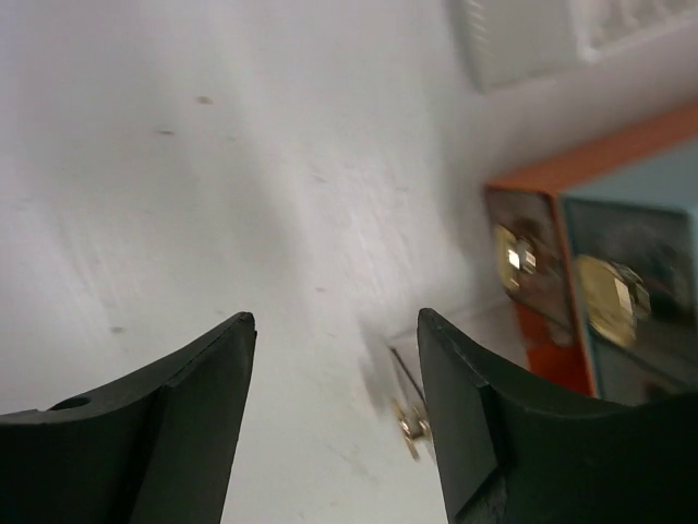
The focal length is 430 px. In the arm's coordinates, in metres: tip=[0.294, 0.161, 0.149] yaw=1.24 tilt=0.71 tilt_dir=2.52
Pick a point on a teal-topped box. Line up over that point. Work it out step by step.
Teal-topped box: at (630, 221)
Going straight down, the gripper lands at: (296, 257)
Gap right in the image ≈ 0.119 m
Gap up in the image ≈ 0.031 m
Image right, in the arm's axes = (cos(yaw), sin(yaw)) = (cos(1.24), sin(1.24)) = (0.325, 0.946)
Image up, in the arm's axes = (-sin(yaw), cos(yaw)) = (-0.946, 0.325)
Move = gap right × image right + gap up × image up = 0.119 × (0.325, 0.946) + 0.031 × (-0.946, 0.325) = (0.009, 0.123) m
New position = tip + move = (0.294, 0.161) + (0.009, 0.123) = (0.303, 0.284) m
Distance to move = √(0.009² + 0.123²) = 0.123 m
Already lined up (within 0.02 m)? 0.123 ≥ 0.02, so no
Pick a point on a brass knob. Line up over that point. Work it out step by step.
Brass knob: at (412, 423)
Going straight down, the gripper lands at: (296, 257)
Gap right in the image ≈ 0.080 m
Gap up in the image ≈ -0.126 m
Image right, in the arm's axes = (cos(yaw), sin(yaw)) = (cos(1.24), sin(1.24)) = (0.325, 0.946)
Image up, in the arm's axes = (-sin(yaw), cos(yaw)) = (-0.946, 0.325)
Move = gap right × image right + gap up × image up = 0.080 × (0.325, 0.946) + (-0.126) × (-0.946, 0.325) = (0.145, 0.035) m
New position = tip + move = (0.294, 0.161) + (0.145, 0.035) = (0.439, 0.196) m
Distance to move = √(0.145² + 0.035²) = 0.149 m
Already lined up (within 0.02 m)? 0.149 ≥ 0.02, so no
